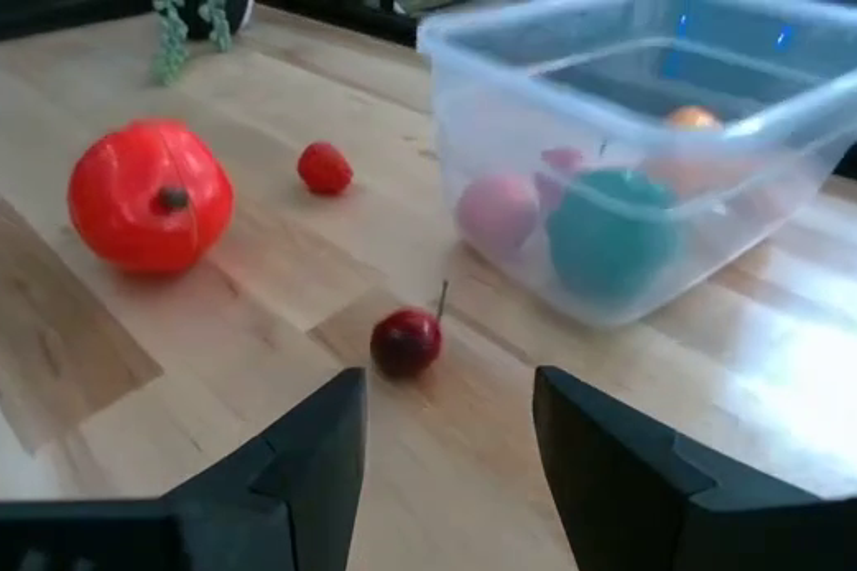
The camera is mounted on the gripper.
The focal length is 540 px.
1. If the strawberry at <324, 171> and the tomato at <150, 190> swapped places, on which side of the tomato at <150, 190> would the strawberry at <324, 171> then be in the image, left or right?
Left.
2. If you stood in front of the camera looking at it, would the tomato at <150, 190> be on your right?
Yes.
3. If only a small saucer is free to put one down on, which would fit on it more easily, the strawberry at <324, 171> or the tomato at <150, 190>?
The strawberry.
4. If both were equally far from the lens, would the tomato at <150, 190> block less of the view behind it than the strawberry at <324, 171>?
No.
